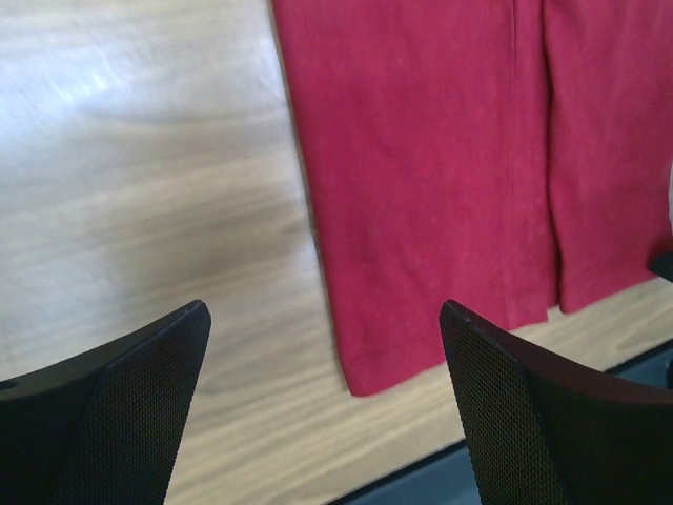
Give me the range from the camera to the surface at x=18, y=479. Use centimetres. Somewhere near 6.4 centimetres.
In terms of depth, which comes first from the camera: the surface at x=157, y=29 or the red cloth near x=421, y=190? The nearer one is the surface at x=157, y=29.
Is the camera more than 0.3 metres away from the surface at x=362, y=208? no
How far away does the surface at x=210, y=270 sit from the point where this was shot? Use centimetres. 19.2 centimetres.
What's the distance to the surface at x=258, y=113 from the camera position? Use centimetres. Around 17.9 centimetres.
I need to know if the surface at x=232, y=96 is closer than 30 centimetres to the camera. yes
